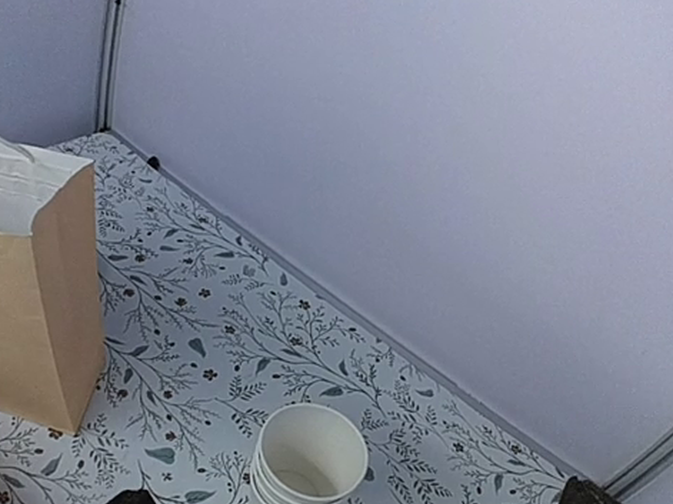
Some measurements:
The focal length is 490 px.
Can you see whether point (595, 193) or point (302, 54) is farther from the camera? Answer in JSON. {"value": "point (302, 54)"}
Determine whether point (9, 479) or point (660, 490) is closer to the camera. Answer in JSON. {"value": "point (9, 479)"}
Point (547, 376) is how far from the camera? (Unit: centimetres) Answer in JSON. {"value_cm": 59.1}
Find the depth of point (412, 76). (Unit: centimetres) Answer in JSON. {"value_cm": 56.5}
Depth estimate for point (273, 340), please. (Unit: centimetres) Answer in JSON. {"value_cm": 63.9}
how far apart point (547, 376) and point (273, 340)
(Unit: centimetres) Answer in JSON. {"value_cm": 37.1}
